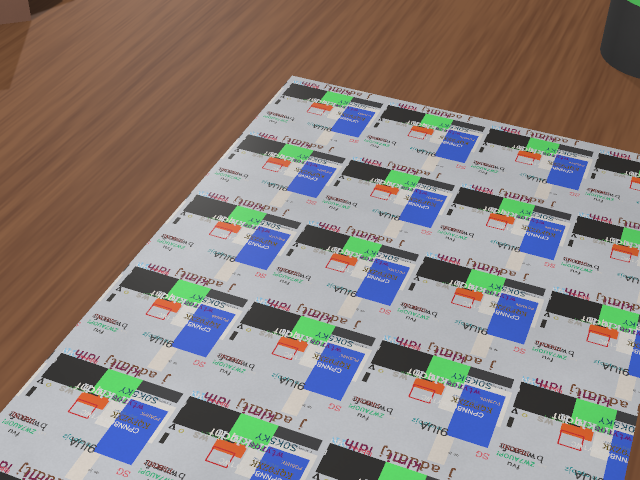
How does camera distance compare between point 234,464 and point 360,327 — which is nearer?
point 234,464

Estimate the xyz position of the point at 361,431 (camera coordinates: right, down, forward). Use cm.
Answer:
(1.5, 6.7, 35.0)

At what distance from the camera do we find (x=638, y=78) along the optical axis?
54.6cm

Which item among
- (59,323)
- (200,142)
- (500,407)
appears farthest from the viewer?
(200,142)

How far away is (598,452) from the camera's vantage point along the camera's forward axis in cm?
34.5

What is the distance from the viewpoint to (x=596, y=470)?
1.111 ft

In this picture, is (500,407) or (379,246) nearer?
(500,407)

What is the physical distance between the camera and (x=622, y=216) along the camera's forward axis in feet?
1.473

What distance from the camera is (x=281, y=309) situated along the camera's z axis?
0.397 meters

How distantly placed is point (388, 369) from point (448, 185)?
12.3 centimetres

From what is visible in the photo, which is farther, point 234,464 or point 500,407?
point 500,407

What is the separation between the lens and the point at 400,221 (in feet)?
1.453

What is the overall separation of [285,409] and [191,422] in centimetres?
3.4

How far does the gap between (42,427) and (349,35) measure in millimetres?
316

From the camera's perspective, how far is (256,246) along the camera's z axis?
0.427 metres

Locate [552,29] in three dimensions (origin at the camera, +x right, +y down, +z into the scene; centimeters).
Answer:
(13.8, -12.5, 58.9)

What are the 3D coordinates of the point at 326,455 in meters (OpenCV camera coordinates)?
(0.002, 0.074, 0.341)

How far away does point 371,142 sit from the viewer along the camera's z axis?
0.491m

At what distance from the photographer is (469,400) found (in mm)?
362

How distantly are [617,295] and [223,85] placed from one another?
0.780 feet

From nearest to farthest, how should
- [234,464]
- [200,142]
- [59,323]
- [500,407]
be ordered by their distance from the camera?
1. [234,464]
2. [500,407]
3. [59,323]
4. [200,142]

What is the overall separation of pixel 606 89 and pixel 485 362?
0.224m

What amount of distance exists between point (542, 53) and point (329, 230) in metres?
0.205
